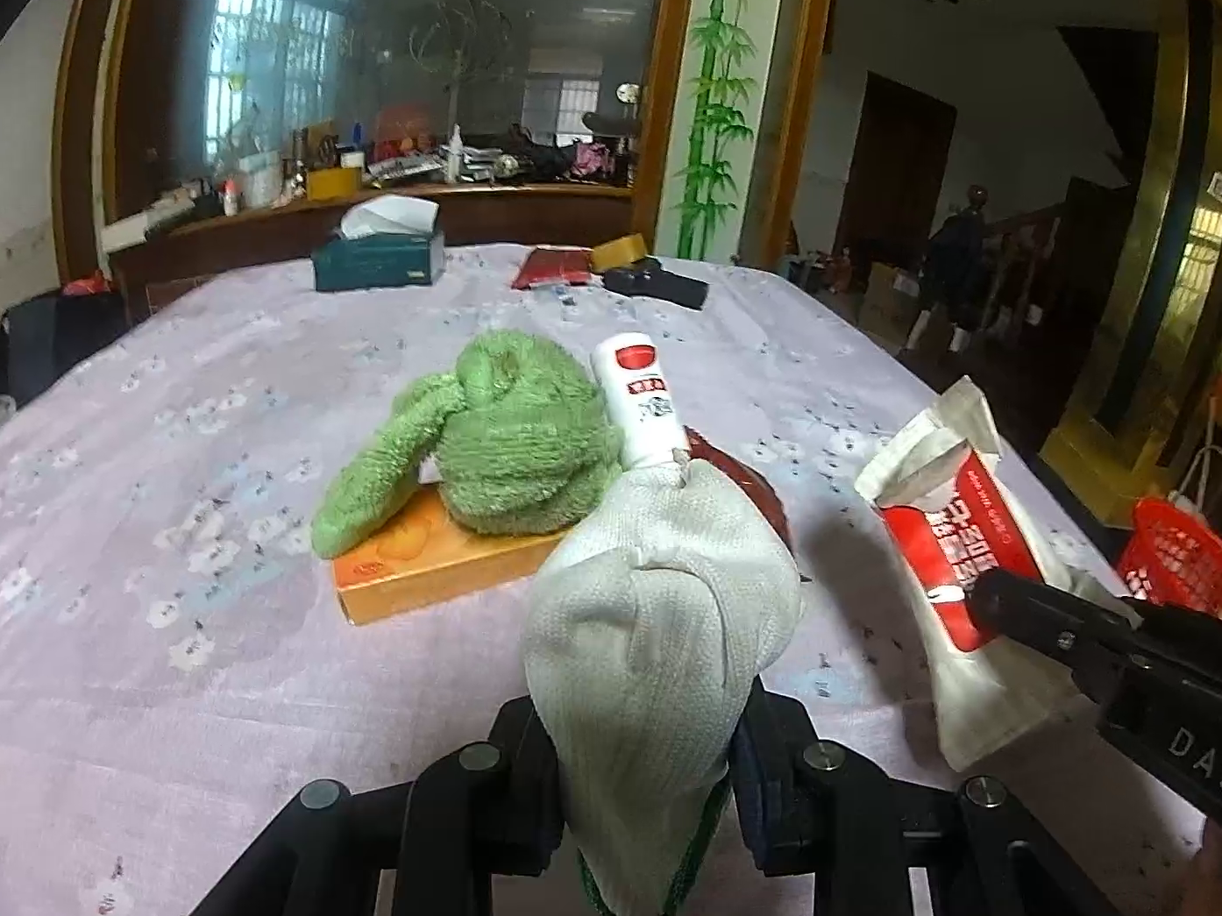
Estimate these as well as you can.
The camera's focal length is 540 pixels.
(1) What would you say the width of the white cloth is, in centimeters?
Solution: 3.9 centimetres
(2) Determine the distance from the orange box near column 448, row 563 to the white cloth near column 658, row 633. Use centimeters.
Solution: Looks like 11.9 centimetres.
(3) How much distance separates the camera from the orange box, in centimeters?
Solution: The camera is 17.9 centimetres from the orange box.
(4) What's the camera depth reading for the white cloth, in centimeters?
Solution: Close to 8.5 centimetres.
